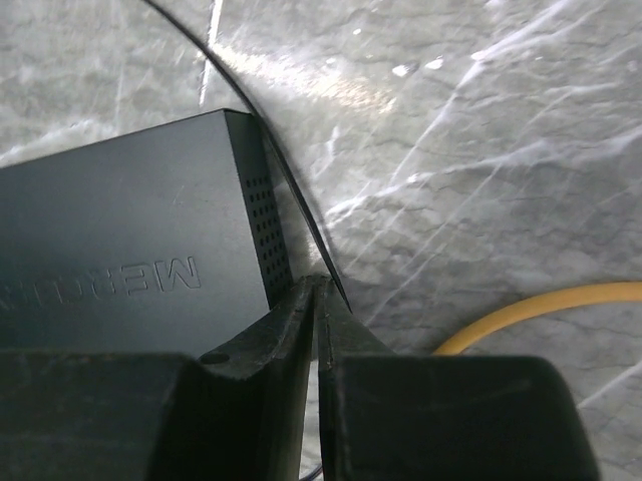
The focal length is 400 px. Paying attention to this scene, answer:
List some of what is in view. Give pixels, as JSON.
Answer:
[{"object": "thin black cable", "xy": [296, 191]}]

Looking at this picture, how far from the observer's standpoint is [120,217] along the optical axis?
13.7 centimetres

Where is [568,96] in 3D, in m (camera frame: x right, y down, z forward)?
(0.073, -0.043, 0.119)

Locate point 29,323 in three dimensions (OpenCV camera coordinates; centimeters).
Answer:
(-12.1, 3.4, 15.8)

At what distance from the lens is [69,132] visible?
0.543 ft

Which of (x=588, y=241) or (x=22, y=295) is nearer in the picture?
(x=588, y=241)

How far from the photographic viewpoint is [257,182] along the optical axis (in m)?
0.136

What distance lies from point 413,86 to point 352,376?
11.7 centimetres

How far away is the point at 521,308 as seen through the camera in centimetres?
13.2

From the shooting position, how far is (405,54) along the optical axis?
127 mm

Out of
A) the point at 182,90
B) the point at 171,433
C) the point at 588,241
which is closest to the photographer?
the point at 171,433

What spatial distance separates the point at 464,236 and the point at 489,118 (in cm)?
3.9

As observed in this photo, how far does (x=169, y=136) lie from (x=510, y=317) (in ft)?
0.419

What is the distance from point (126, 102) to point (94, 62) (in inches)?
0.80

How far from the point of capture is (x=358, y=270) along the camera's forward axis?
0.148 meters

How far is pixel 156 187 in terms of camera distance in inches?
5.17

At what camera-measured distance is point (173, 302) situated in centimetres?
14.0

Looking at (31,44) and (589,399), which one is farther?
(31,44)
